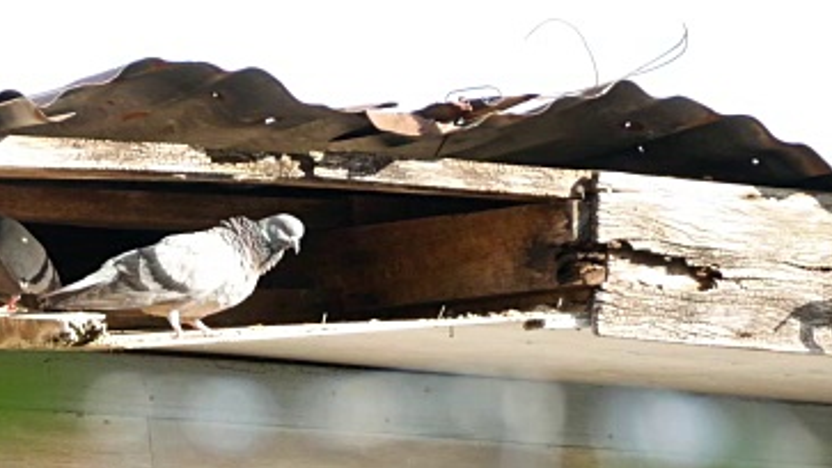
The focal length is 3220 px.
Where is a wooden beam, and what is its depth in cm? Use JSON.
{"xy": [441, 258], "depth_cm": 408.8}
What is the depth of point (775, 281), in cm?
396.9
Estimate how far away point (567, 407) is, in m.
4.471
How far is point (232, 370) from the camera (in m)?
4.248
